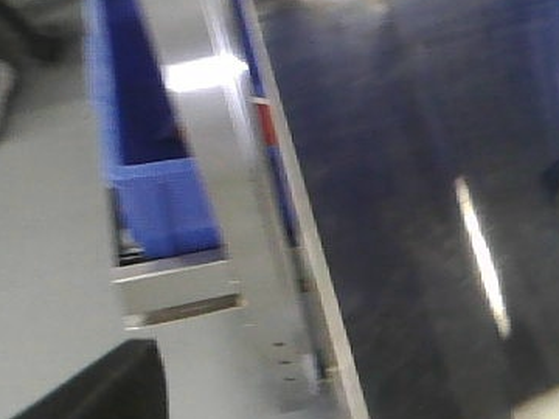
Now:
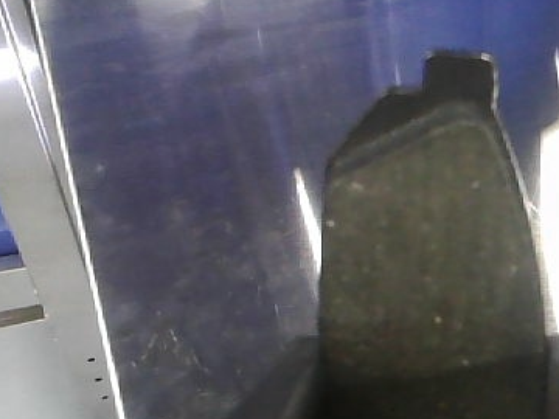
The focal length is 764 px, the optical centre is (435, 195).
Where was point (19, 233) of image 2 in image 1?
[226, 229]
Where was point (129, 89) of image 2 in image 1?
[338, 100]
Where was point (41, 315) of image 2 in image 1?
[234, 304]
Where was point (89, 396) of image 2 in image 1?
[274, 378]
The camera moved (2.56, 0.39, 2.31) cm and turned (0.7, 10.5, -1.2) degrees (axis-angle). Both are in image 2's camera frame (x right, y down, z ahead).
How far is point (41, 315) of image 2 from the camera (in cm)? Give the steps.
In image 1: (234, 304)
Lens distortion: small
With the camera's turn undone = (234, 304) rotated by (-0.7, -10.5, 1.2) degrees = (72, 315)
Parallax in x = 72 - 41 = 31 px
Pixels from centre = 72 - 435 = -363 px
Depth = (focal length * move right - pixels from centre * move ahead) / parallax = (764 * 2.56 - (-363) * 2.31) / 31 = (1955.84 - (-838.53)) / 31 = 2794.37 / 31 = 90.1 cm
